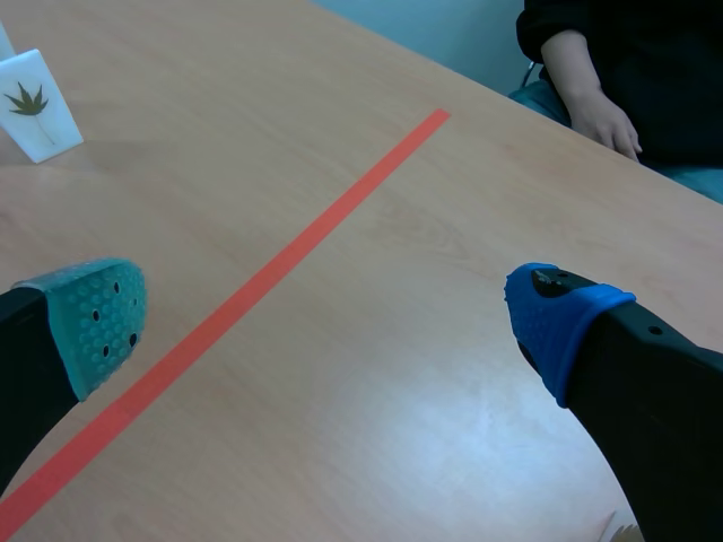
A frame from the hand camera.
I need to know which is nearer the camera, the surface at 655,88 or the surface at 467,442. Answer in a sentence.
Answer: In the comparison between the surface at 655,88 and the surface at 467,442, the closer to the camera is the surface at 467,442.
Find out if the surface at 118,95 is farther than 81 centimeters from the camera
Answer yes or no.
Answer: no
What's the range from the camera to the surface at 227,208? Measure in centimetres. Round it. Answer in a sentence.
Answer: In this image, the depth of the surface at 227,208 is roughly 43 centimeters.
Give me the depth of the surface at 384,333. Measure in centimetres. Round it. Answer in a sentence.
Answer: Relative to the camera, the surface at 384,333 sits at a depth of 37 centimeters.
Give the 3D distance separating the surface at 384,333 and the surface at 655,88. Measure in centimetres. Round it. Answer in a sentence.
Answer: The straight-line distance between the surface at 384,333 and the surface at 655,88 is 61 centimeters.
